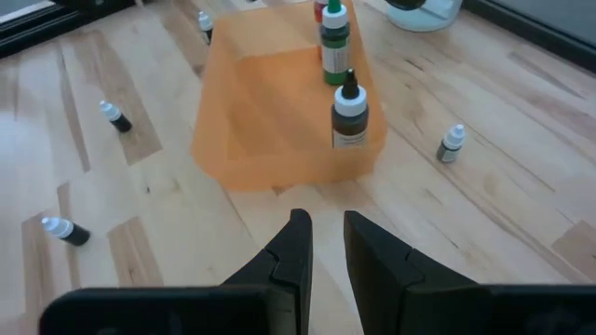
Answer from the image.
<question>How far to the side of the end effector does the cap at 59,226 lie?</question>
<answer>0.251 m left</answer>
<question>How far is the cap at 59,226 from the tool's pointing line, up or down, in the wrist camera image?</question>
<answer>0.101 m down</answer>
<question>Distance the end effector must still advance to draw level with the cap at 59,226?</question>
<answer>0.164 m</answer>
